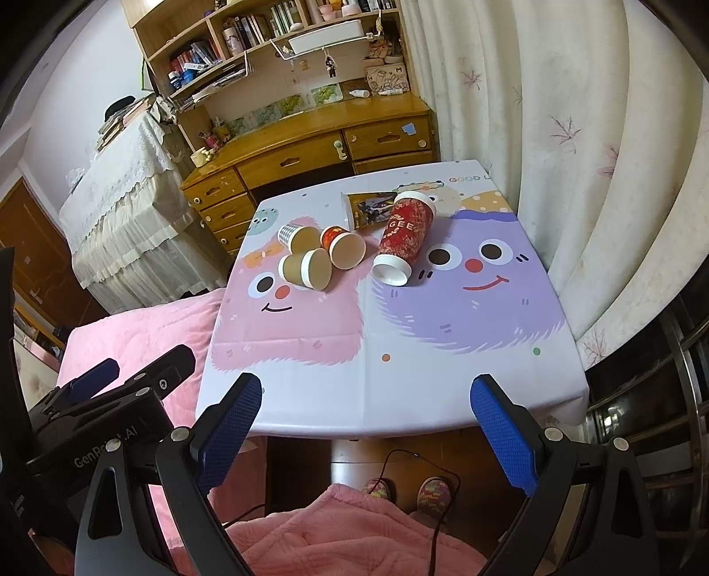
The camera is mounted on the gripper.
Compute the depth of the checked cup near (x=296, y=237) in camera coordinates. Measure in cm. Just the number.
56.4
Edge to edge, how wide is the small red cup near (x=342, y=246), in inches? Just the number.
2.8
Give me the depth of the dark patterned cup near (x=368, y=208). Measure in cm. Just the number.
55.9
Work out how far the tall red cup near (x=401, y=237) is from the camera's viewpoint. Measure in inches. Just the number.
18.8
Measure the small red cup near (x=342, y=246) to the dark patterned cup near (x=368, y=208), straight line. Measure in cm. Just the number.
11.0
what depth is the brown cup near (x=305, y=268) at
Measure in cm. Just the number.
49.5
